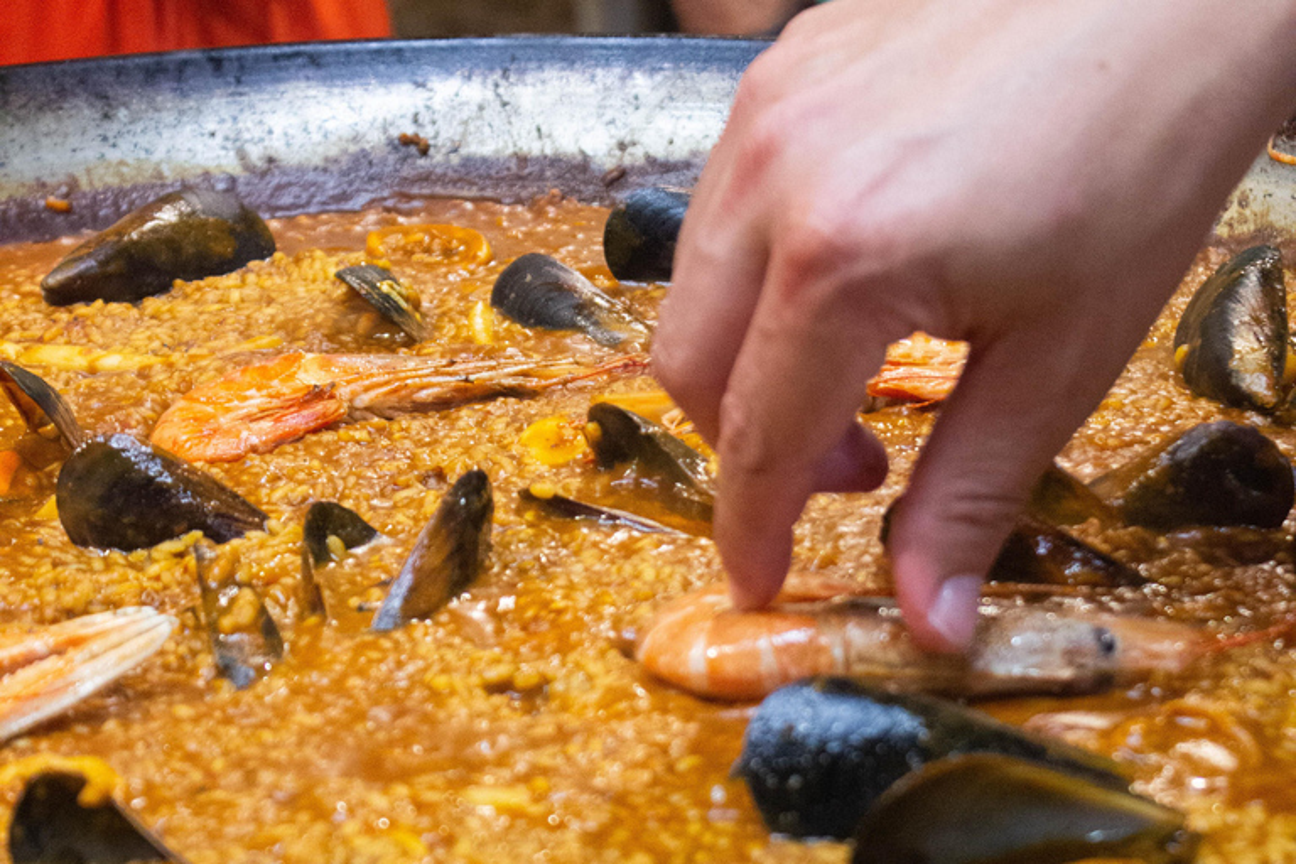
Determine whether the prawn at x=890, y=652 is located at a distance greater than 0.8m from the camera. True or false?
False

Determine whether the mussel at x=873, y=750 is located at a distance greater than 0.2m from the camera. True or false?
True

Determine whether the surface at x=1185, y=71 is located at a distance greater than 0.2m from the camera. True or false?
True

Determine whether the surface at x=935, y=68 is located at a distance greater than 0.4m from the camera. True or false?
False

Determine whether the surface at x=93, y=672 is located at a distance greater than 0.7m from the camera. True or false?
False

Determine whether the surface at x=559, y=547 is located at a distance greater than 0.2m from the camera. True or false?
True

